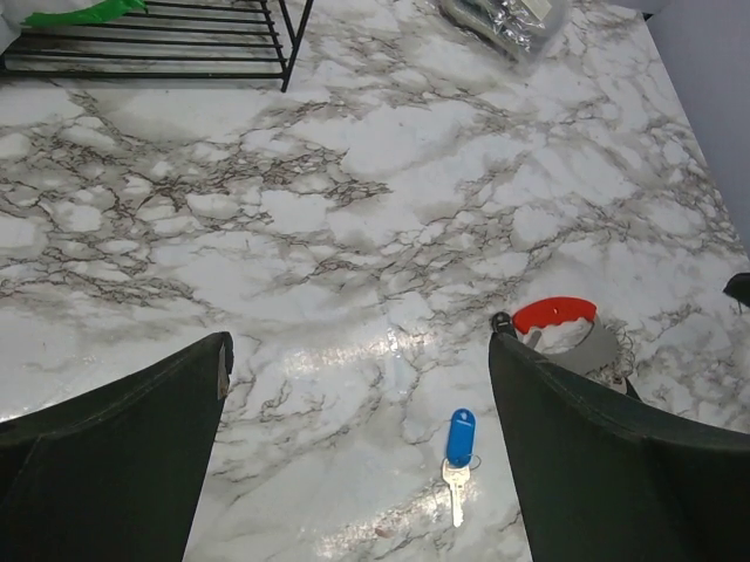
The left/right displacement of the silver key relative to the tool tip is 7.2 centimetres right.
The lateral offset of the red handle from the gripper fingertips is 18.8 centimetres right.
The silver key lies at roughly 37.9 centimetres from the camera.
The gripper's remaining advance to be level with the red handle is 20.2 centimetres.
